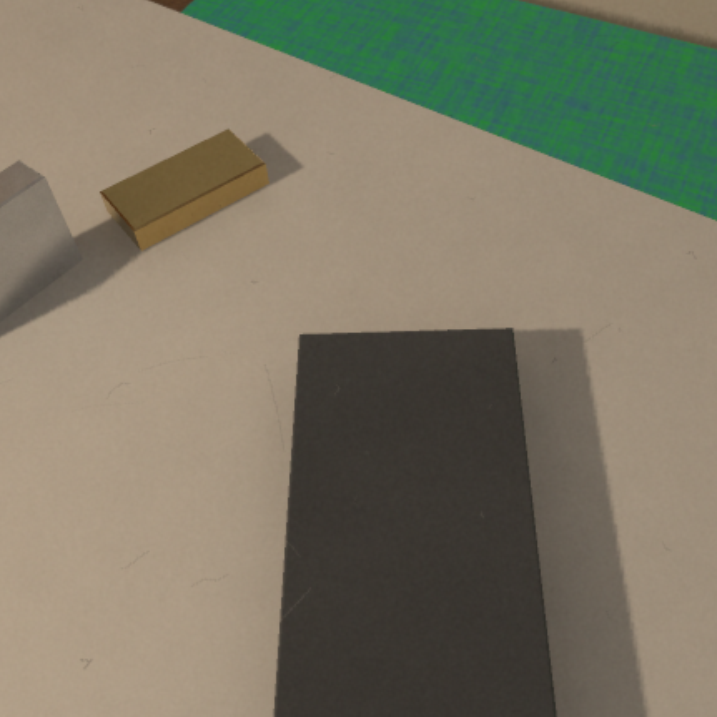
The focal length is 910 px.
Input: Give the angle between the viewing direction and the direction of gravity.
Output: 36°
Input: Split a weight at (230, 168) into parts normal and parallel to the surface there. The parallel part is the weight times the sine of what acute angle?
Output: 1°
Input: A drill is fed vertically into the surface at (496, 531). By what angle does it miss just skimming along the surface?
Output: 90°
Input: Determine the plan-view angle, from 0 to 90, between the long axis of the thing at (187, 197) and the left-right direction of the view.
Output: 37°
